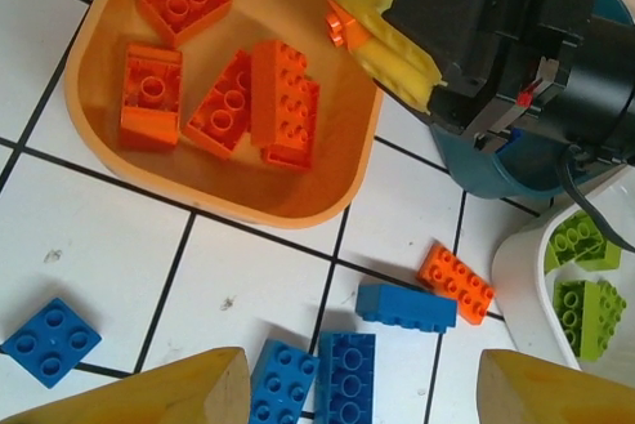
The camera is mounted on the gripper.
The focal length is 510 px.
1. To bring the dark blue lego at [345, 352] to the small blue brick at [53, 342], is the motion to the right or to the left in the image?
left
2. If we drive the gripper forward 400 millimeters, do the fingertips stop short of the point where they'd be even with the dark blue lego at [345, 352]? Return a boolean.
false
